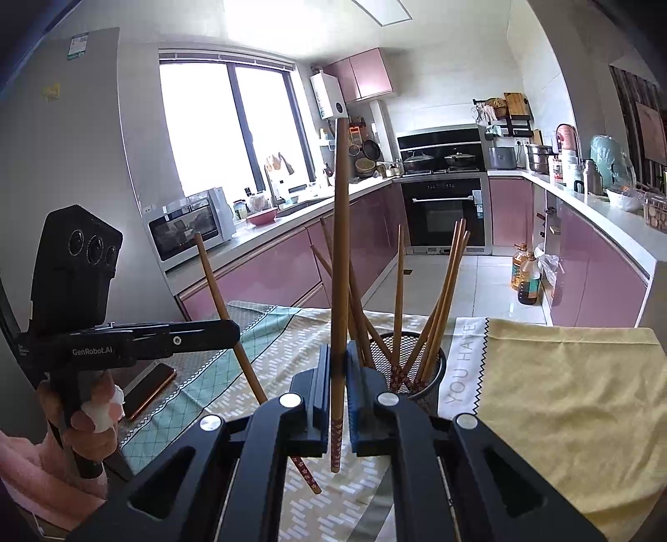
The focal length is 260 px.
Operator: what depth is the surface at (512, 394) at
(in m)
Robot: 0.229 m
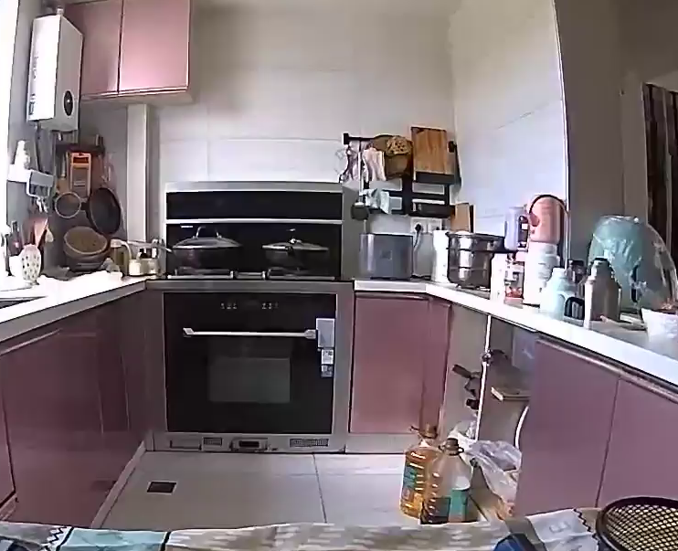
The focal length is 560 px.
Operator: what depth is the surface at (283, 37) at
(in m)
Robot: 2.961 m
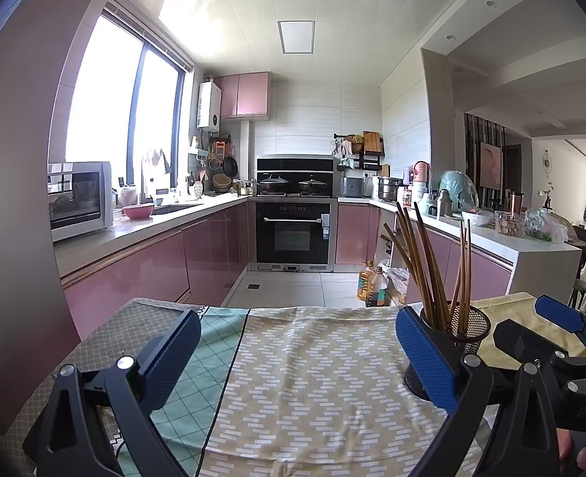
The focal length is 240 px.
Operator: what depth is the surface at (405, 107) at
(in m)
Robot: 1.954 m
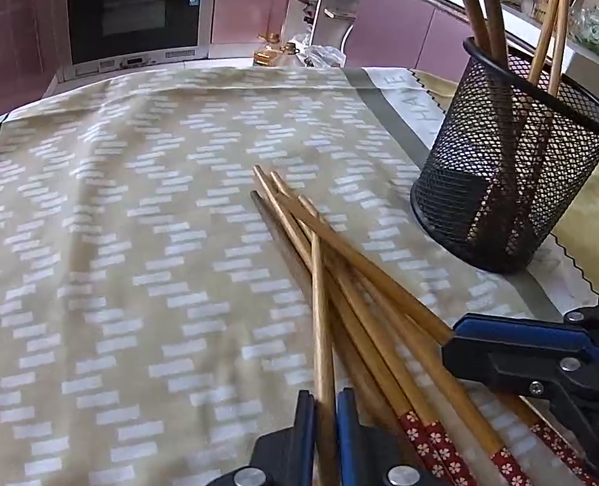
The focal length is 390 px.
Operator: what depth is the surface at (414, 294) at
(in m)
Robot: 0.168 m
